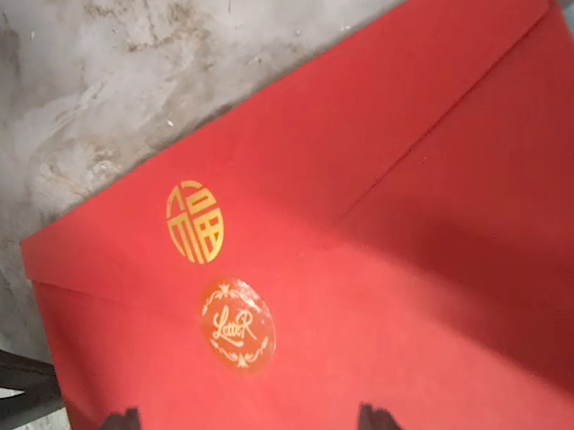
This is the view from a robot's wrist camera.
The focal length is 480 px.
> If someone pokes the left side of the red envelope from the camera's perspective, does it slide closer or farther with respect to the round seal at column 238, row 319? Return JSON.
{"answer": "farther"}
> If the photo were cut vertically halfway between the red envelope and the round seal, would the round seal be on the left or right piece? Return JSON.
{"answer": "left"}
